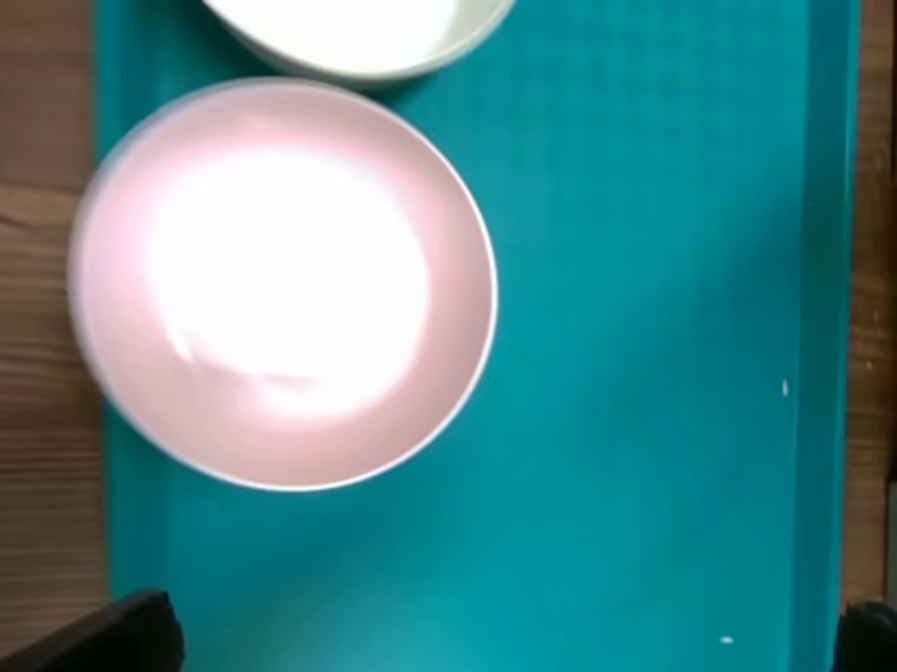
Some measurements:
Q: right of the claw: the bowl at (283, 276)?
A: No
